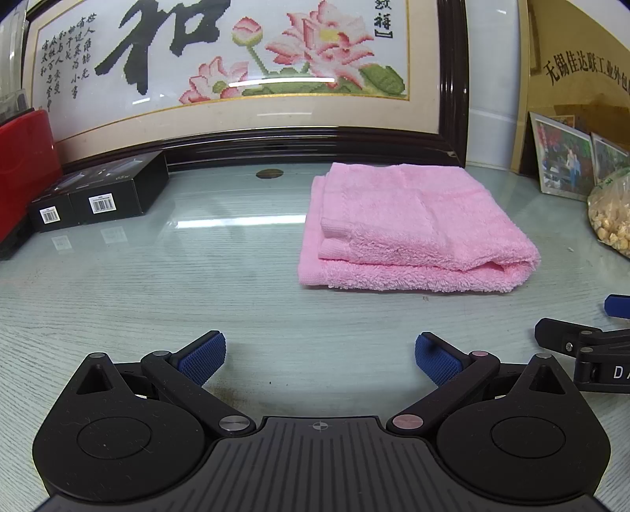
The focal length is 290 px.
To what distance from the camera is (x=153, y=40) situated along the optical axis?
11.24 inches

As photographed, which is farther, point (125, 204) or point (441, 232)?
point (125, 204)

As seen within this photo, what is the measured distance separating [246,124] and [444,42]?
308 millimetres

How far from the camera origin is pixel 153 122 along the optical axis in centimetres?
34.7

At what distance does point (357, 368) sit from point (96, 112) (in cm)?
52.5

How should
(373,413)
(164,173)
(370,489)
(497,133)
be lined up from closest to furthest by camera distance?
(370,489) → (373,413) → (164,173) → (497,133)

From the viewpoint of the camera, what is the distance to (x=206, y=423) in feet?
0.194

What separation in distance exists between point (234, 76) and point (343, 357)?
378 millimetres

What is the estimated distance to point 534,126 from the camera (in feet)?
1.147

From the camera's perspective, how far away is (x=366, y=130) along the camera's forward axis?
36.4 centimetres

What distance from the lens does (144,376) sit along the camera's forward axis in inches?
3.07

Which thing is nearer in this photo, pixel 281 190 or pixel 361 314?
pixel 361 314

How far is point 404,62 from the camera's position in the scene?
321 mm

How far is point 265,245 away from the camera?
9.43 inches

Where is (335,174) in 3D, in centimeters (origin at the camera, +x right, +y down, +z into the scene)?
(1.4, -9.3, 28.8)

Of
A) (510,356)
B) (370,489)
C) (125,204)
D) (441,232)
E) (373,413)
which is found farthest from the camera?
(125,204)

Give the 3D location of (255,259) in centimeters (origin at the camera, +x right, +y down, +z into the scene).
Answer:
(-5.1, -0.5, 22.4)

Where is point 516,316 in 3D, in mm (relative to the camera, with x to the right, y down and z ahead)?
(141, 36, 177)

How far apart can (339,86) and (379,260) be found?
283mm

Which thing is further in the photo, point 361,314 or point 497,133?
point 497,133

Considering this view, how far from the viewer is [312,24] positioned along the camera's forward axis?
0.976 feet

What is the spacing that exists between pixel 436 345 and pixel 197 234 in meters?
0.220

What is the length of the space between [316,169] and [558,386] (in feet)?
1.180
